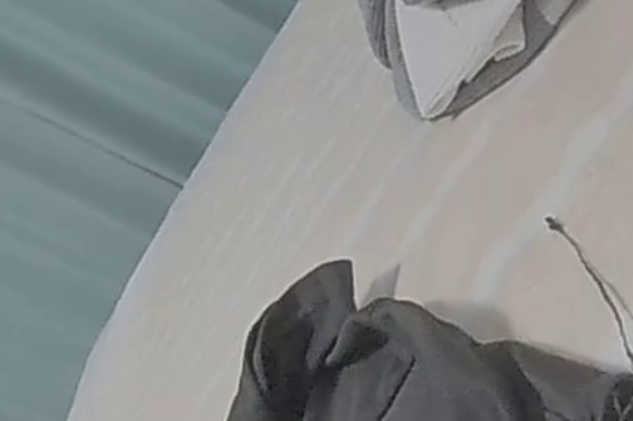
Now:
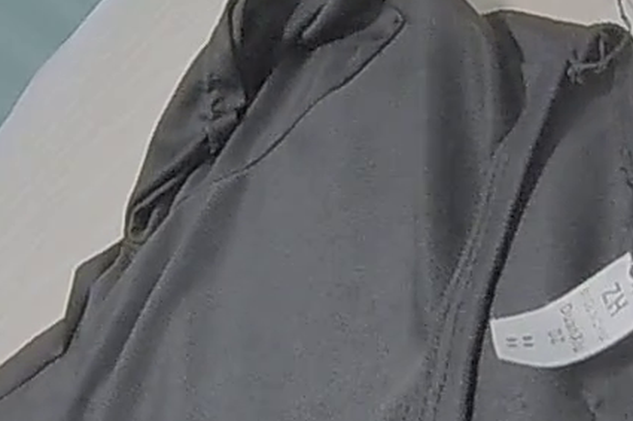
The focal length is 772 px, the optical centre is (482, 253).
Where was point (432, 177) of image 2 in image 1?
out of view
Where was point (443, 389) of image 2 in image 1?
out of view
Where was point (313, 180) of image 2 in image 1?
out of view
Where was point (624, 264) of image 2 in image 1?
out of view
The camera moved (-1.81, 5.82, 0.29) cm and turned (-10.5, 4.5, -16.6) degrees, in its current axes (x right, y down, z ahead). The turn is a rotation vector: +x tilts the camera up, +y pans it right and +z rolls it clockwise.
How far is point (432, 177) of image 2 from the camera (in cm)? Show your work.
Match in image 1: out of view, so can't triangulate
Depth by eye ≈ 19.4 cm
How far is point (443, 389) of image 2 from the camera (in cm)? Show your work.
Match in image 1: out of view, so can't triangulate
Depth by eye ≈ 15.6 cm
